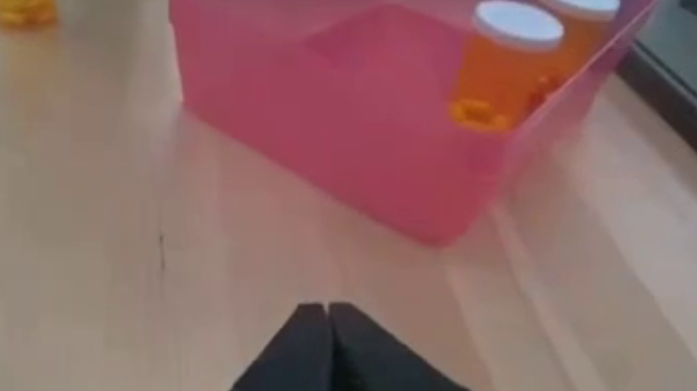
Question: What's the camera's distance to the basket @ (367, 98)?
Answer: Roughly 28.1 cm from the viewpoint.

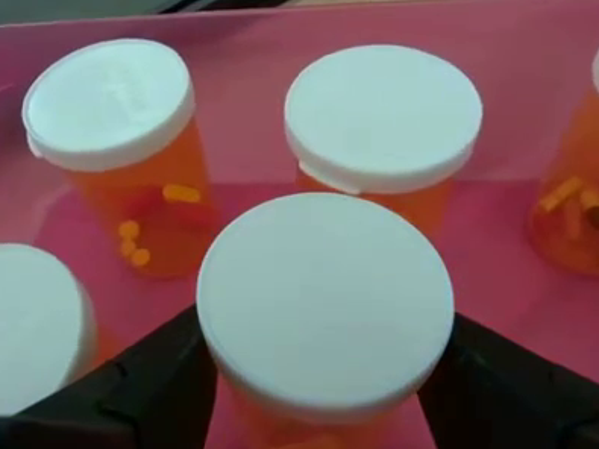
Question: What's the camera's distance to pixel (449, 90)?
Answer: Roughly 11.7 cm from the viewpoint.

